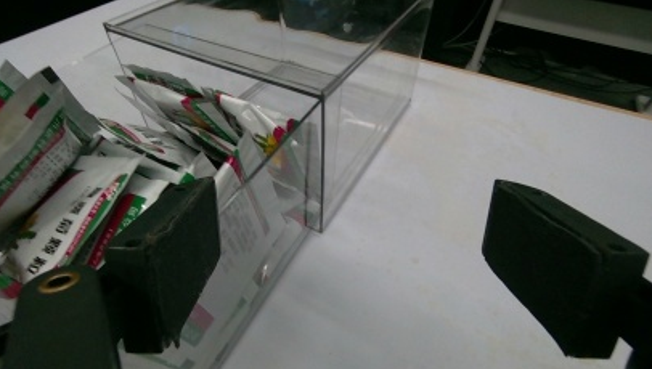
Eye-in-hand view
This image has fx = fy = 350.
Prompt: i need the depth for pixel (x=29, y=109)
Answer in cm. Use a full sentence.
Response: Pixel (x=29, y=109) appears at a camera distance of 15.7 cm.

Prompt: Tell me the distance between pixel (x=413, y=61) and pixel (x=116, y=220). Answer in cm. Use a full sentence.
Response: The distance separating pixel (x=413, y=61) and pixel (x=116, y=220) is roughly 25.3 cm.

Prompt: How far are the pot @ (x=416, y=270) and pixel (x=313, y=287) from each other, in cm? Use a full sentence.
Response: I can't answer that: there isn't a pot in the photo.

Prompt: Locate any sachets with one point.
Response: (x=79, y=193)

